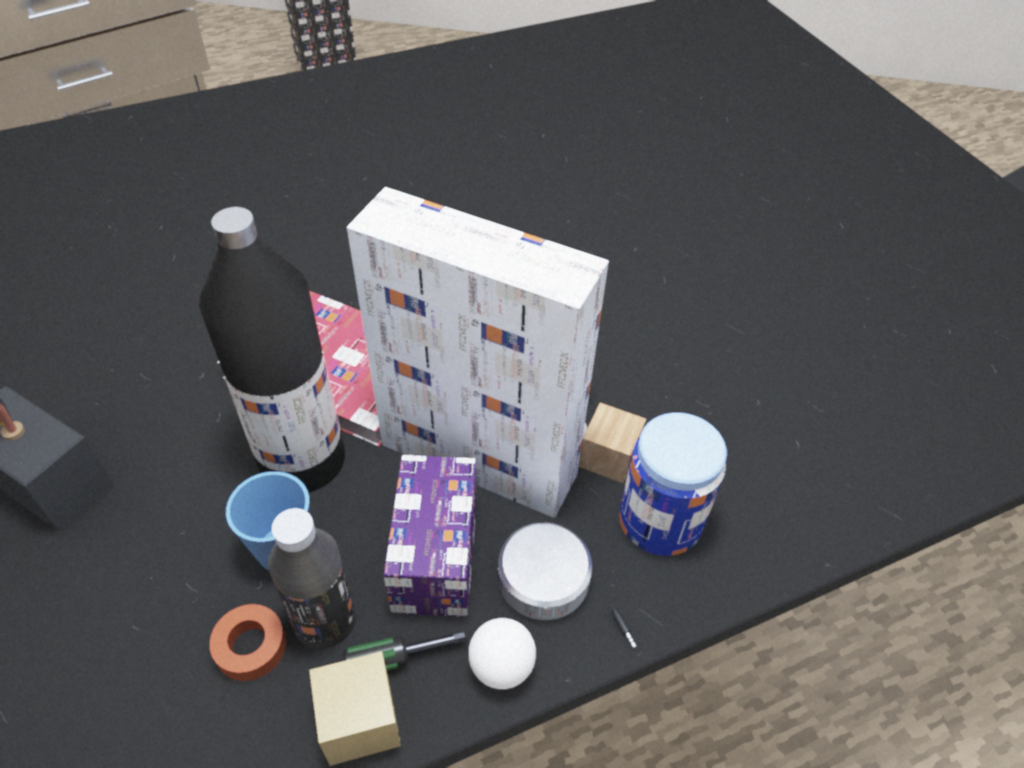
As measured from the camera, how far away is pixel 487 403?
0.740 meters

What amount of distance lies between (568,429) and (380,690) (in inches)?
10.32

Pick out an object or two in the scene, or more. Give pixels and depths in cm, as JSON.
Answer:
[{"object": "box", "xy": [478, 343], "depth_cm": 68.5}]

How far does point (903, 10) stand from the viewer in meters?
2.795

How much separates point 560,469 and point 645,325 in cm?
30.3

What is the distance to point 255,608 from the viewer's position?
0.740m

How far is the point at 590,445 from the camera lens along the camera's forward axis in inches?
32.81

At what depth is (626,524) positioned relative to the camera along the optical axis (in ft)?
2.627

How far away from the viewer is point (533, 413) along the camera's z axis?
0.720m

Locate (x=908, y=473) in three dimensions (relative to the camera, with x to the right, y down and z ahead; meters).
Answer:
(0.412, 0.093, 0.872)

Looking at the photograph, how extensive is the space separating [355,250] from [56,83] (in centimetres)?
147.6

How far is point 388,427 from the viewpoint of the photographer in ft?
2.779

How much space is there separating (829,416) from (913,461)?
95 millimetres

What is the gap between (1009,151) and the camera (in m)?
2.693

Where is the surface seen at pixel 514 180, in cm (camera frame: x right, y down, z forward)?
(0.4, -28.6, 117.8)

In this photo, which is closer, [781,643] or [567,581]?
[567,581]

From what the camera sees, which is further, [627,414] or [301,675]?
[627,414]

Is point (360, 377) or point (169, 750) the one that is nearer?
point (169, 750)
